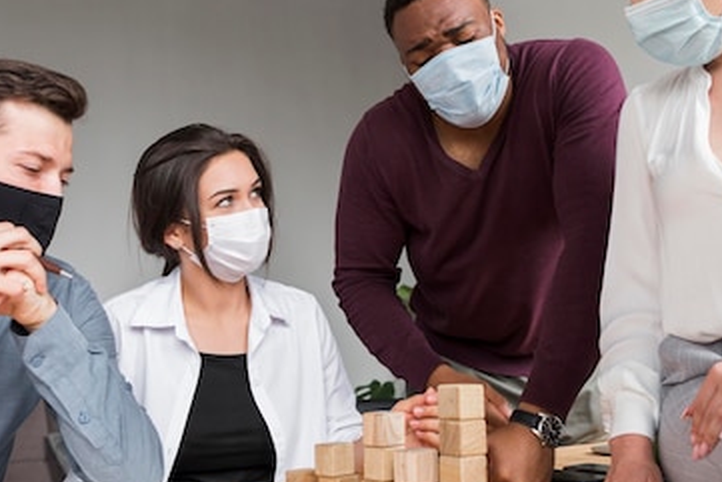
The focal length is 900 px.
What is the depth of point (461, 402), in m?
1.031
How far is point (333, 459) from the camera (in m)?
1.188
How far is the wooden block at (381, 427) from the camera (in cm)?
114.6
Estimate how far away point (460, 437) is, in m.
1.028
